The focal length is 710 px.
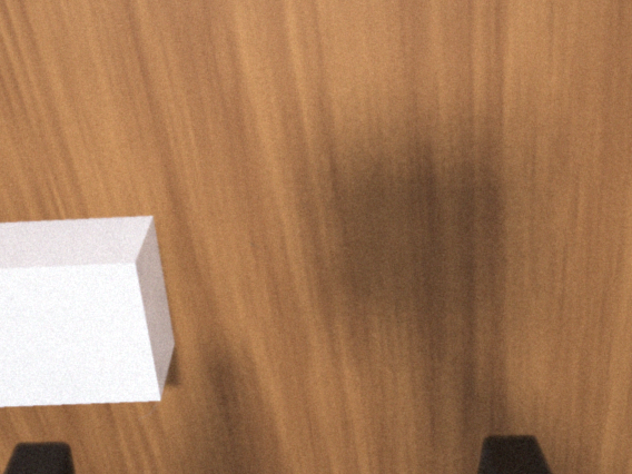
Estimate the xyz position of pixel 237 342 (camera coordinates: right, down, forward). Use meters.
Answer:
(-0.028, 0.038, 0.255)

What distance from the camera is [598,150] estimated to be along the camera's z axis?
0.728ft

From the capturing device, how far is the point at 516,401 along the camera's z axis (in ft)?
0.89

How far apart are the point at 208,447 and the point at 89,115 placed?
5.54 inches

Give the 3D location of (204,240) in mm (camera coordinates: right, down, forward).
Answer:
(-37, 1, 234)

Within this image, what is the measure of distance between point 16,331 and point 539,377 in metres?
0.18

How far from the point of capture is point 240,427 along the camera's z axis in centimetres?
27.5

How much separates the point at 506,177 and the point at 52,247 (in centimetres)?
14.3

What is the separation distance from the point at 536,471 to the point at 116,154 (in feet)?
0.53

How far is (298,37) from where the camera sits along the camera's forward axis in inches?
7.97

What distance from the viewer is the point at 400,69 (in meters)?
0.21

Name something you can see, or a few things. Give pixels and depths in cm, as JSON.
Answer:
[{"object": "block", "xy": [62, 310], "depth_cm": 21.1}]

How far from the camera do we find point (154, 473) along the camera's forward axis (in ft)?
0.94

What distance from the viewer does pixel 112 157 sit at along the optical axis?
0.22m

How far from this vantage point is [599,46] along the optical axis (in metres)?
0.21
